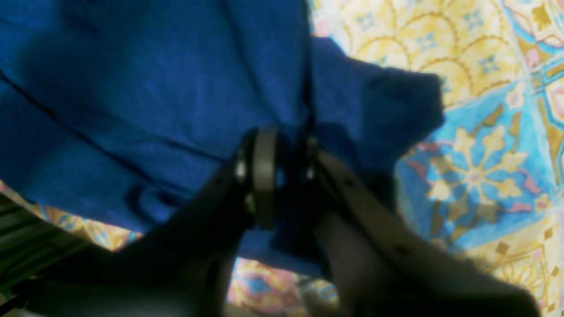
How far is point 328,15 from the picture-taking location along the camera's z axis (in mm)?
154

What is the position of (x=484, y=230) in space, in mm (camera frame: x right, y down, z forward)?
(137, 49, 162)

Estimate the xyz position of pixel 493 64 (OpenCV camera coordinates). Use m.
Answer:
(0.130, -0.059, 0.147)

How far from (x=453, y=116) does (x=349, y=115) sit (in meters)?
0.072

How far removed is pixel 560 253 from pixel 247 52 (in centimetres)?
24.6

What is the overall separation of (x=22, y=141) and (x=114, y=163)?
6.1 cm

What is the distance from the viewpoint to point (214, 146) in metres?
0.154

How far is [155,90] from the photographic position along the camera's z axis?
0.504 ft

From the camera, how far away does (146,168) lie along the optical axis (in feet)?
0.525

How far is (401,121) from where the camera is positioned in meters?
0.141

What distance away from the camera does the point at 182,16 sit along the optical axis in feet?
0.478

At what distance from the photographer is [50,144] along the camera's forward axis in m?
0.159

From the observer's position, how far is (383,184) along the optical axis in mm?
156

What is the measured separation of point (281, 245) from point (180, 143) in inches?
3.73

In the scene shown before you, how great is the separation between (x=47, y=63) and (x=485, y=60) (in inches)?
10.94

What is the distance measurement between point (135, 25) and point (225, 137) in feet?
0.291

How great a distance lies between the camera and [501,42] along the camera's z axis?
5.72 inches

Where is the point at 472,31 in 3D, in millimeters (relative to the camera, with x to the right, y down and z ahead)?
(116, -78, 146)
